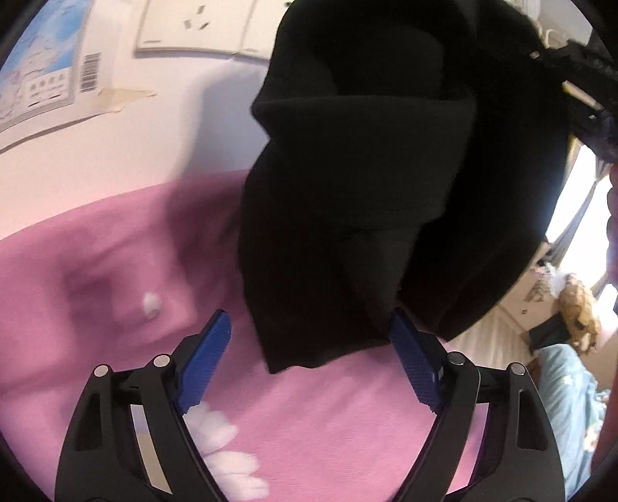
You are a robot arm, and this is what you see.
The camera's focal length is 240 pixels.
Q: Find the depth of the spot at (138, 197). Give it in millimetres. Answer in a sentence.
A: The estimated depth of the spot at (138, 197) from the camera is 172 millimetres.
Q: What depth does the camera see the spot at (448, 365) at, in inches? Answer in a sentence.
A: The estimated depth of the spot at (448, 365) from the camera is 3 inches.
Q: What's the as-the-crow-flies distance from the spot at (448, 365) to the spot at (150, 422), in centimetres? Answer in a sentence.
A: The 3D distance between the spot at (448, 365) and the spot at (150, 422) comes to 9 centimetres.
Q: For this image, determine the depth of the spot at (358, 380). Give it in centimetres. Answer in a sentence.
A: Relative to the camera, the spot at (358, 380) sits at a depth of 18 centimetres.
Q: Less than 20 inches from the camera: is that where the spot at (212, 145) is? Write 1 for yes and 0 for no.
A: 1
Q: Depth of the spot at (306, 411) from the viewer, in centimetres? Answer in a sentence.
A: The depth of the spot at (306, 411) is 14 centimetres.
